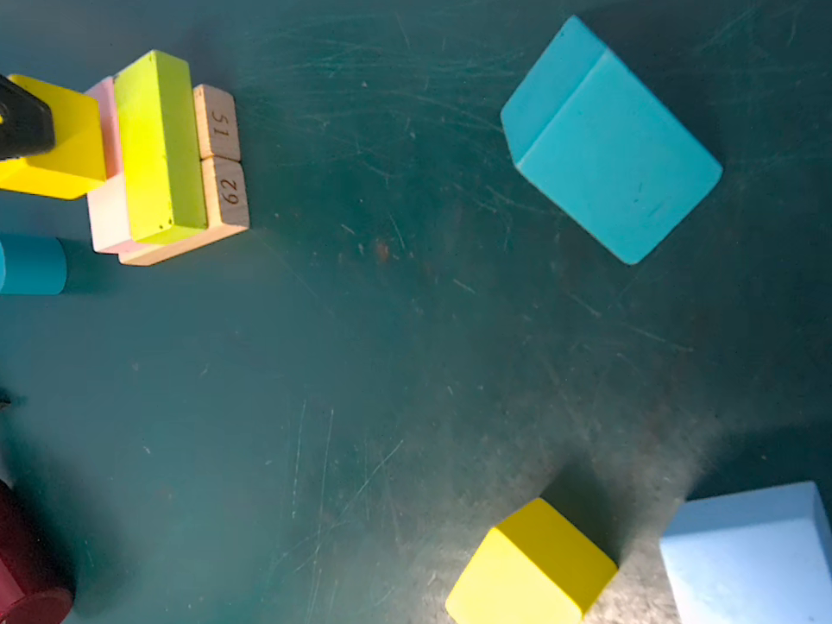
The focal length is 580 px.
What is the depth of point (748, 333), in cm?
14.0
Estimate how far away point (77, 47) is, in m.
0.29
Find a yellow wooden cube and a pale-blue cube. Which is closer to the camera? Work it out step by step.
Yellow wooden cube: at (150, 86), depth ~ 21.4 cm
Pale-blue cube: at (759, 586), depth ~ 11.7 cm
Comparison: 11.7 < 21.4
Closer: pale-blue cube
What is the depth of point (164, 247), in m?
0.24
